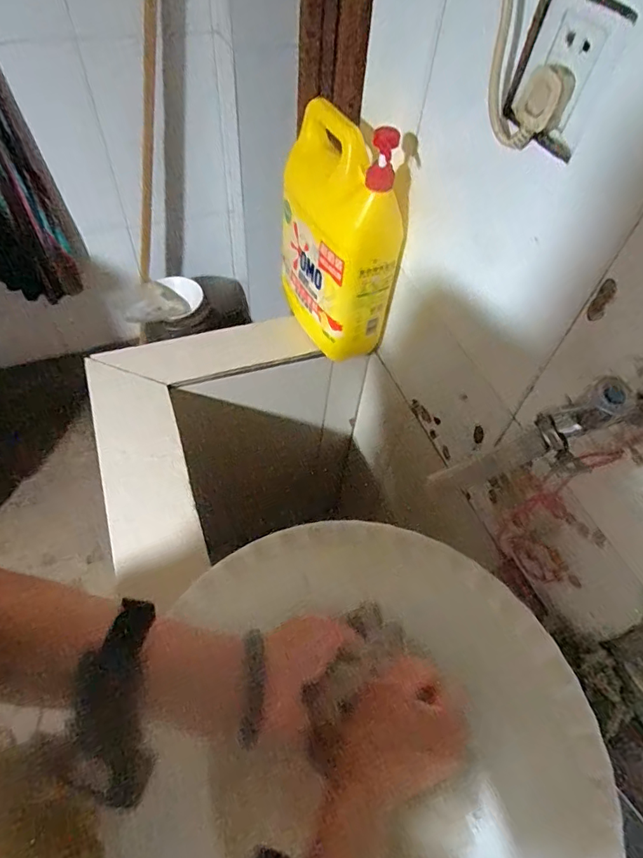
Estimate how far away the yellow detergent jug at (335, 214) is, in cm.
70.9
